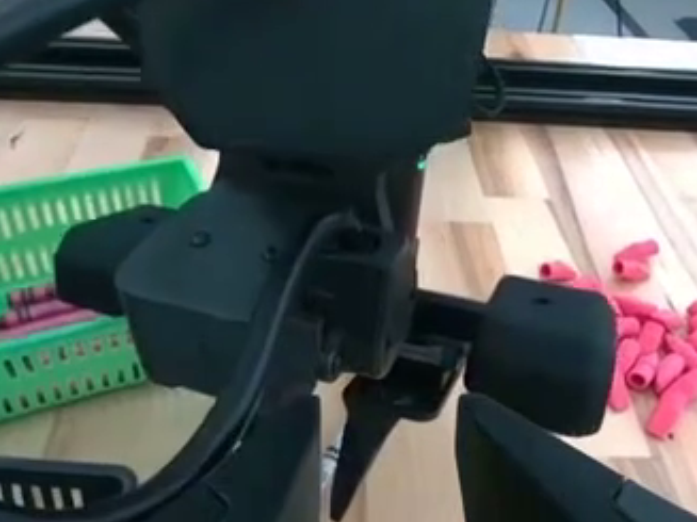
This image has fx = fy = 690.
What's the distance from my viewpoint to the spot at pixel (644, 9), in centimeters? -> Depth: 325.5 centimeters.
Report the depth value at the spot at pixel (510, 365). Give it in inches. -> About 7.4 inches from the camera.
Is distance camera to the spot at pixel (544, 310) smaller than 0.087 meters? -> no
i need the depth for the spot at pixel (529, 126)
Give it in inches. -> I'd estimate 21.5 inches.
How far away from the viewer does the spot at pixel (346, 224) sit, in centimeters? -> 16.5 centimeters from the camera.
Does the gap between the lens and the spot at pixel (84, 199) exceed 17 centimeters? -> yes
